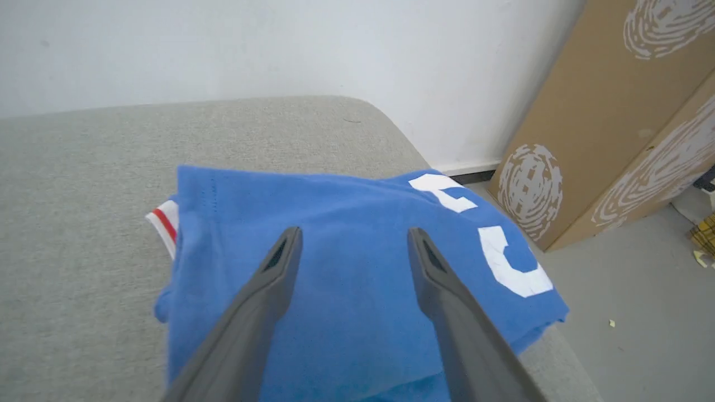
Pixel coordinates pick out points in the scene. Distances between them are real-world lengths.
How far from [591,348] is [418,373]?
0.59 metres

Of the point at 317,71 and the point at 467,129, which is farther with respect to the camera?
the point at 467,129

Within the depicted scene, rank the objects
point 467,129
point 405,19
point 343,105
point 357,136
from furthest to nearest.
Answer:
1. point 467,129
2. point 405,19
3. point 343,105
4. point 357,136

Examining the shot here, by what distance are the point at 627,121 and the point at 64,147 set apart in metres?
0.74

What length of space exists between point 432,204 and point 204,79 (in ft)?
1.45

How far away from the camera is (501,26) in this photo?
0.51 metres

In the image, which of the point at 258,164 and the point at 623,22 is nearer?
the point at 258,164

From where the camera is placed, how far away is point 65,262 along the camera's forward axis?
15.5 cm

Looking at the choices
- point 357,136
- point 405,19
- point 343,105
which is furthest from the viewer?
point 405,19

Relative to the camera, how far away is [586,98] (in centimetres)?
49.8

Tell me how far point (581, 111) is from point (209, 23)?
658mm

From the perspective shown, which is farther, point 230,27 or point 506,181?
point 506,181

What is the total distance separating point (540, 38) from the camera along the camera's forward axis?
1.816ft

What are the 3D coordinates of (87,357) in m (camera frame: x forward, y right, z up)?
(0.127, -0.132, -0.066)

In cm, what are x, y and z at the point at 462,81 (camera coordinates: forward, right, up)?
(57.6, 22.0, 29.6)

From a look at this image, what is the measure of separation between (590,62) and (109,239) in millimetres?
718

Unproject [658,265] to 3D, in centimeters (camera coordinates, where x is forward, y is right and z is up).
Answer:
(67.4, 77.1, -11.4)

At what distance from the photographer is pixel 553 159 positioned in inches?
23.12

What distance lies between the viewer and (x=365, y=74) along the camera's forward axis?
0.51 meters

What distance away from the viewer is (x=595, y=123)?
0.49 metres

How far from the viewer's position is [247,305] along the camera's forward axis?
74 mm

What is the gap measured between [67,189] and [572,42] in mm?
760

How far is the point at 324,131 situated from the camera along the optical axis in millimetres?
305
